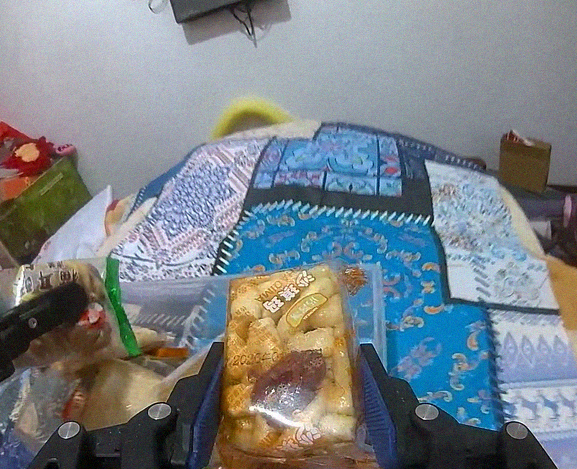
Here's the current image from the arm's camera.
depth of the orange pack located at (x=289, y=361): 96 mm
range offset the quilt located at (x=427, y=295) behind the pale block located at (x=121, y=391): 87 mm
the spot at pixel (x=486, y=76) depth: 962 mm
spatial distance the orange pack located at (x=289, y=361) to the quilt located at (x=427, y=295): 177 mm
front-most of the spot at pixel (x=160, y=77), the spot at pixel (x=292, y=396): the spot at pixel (x=292, y=396)
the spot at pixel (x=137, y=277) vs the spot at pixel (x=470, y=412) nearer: the spot at pixel (x=470, y=412)
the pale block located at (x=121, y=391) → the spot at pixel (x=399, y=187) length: 352 mm
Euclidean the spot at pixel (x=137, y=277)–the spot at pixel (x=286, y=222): 196 mm
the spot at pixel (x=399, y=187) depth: 367 mm
